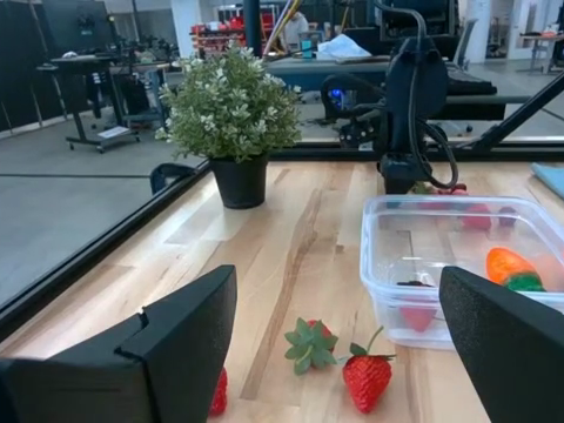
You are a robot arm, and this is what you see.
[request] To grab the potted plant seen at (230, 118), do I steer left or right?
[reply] left
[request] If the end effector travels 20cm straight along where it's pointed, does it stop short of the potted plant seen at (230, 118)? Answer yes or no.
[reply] yes
